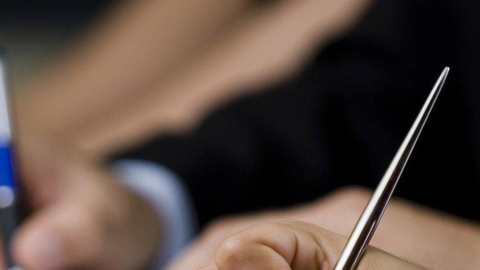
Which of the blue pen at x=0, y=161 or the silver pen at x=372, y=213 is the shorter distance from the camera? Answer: silver pen
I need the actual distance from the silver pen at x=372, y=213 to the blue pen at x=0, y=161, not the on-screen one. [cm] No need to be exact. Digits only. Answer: 33
